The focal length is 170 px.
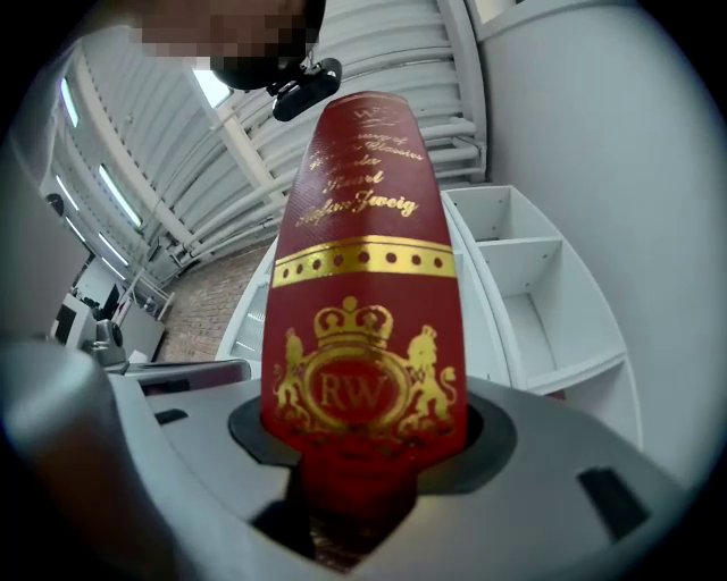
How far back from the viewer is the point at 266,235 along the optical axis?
1.66 meters

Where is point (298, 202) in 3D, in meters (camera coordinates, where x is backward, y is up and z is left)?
(-0.072, 0.039, 0.031)

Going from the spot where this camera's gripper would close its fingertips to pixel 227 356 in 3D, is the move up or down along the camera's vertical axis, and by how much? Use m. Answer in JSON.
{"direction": "down", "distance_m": 0.143}

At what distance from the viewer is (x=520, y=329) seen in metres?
0.42

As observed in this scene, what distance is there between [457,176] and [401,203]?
142.1 cm

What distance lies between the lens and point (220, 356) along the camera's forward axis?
38.6cm

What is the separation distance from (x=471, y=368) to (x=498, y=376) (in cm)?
15.7

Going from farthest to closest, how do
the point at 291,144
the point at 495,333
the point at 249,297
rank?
1. the point at 291,144
2. the point at 249,297
3. the point at 495,333

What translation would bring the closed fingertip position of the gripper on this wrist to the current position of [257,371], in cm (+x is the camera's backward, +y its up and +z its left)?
(-21.9, -13.9, 23.6)

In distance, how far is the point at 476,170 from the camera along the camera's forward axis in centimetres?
91.5

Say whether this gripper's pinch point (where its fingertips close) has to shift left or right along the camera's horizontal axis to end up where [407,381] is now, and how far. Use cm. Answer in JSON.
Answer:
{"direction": "right", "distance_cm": 2.0}

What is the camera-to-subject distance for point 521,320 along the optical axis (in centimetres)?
42.9

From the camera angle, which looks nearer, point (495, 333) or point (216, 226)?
point (495, 333)

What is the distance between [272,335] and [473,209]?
0.73m

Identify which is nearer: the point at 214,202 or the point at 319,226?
the point at 319,226

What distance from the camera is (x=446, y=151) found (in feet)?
2.83

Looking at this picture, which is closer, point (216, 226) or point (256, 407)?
point (256, 407)

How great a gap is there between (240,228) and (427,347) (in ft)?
6.83

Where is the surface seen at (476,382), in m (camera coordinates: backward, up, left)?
(-0.070, -0.048, -0.055)

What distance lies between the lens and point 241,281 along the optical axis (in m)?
1.27

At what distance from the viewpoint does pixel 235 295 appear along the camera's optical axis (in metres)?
1.18

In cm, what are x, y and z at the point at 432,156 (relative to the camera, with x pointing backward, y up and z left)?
(-89.3, 82.8, -42.1)

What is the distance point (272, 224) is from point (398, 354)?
1.76 metres

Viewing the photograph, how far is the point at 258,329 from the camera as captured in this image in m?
0.41

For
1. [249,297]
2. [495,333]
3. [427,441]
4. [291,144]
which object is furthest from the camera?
[291,144]

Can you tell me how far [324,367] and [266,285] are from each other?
0.56 meters

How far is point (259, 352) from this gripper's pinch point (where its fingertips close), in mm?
372
